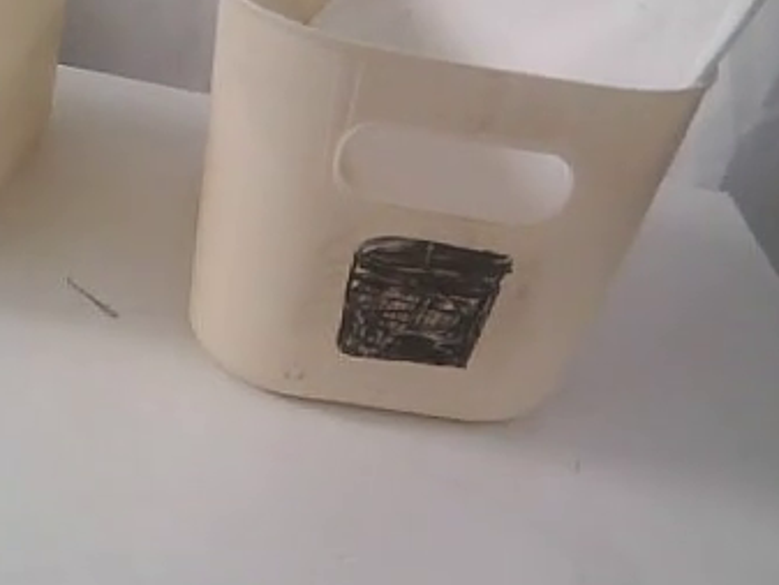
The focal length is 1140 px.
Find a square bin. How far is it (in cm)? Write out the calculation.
Position in the image: (428, 269)
Opposite edges: (213, 104), (608, 279)
Span in the image = sqrt((608 - 213)^2 + (279 - 104)^2) = 432 px
True span: about 15.4 cm
Distance from the camera = focal length * true span / span in the image = 1140 * 15.4 / 432 = 40.6 cm
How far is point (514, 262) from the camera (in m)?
0.403
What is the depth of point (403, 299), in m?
0.418
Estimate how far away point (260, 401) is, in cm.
46.3
